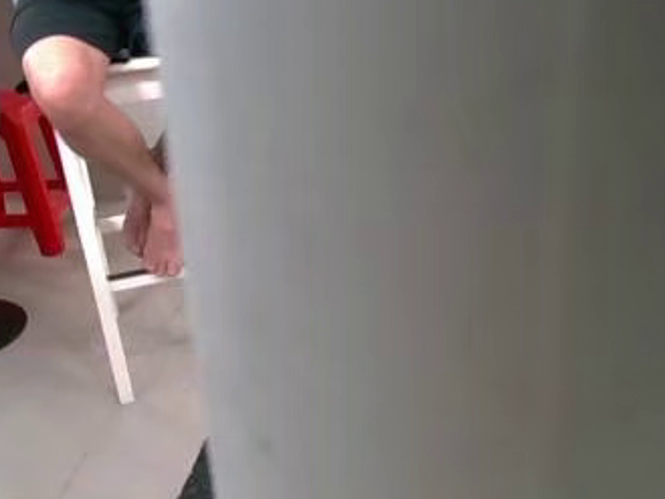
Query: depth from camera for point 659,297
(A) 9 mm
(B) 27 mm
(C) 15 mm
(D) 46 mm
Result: (D) 46 mm
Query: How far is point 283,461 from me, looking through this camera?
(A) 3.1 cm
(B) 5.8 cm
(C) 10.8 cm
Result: (B) 5.8 cm
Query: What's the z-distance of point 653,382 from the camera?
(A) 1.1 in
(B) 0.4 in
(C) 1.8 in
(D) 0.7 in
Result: (C) 1.8 in
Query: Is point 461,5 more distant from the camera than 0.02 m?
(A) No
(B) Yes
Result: (B) Yes
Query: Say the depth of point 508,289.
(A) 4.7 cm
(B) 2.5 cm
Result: (A) 4.7 cm
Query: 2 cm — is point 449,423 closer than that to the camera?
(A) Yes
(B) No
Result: (B) No
